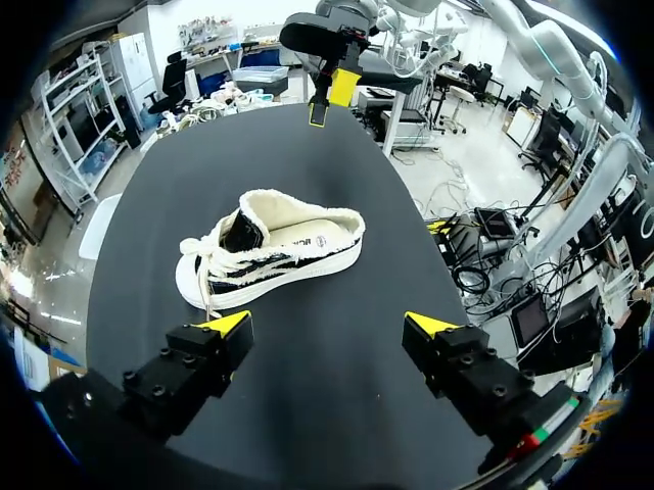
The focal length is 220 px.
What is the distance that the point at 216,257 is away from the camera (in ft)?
0.68

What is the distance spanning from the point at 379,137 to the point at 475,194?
3.227 ft

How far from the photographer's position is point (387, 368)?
0.22m

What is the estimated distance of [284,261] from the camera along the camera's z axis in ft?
0.73

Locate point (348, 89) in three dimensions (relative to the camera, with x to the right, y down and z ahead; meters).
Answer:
(0.020, -0.154, 0.180)

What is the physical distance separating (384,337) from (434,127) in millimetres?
2601

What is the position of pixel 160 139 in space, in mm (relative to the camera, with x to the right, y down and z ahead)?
(-593, -356, 526)

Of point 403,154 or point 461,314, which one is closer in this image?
point 461,314

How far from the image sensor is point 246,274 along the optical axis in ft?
0.73

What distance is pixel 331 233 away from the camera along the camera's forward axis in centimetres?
29.0

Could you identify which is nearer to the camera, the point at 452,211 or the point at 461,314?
the point at 461,314

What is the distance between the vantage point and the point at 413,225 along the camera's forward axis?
33.5 cm

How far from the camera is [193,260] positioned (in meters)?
0.23

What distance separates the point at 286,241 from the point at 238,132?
40.6cm

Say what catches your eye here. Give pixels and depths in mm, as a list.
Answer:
- tongue (242,231): 193 mm

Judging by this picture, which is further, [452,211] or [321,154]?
[452,211]

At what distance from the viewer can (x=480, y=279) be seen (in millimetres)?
954

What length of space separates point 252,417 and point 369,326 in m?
0.19
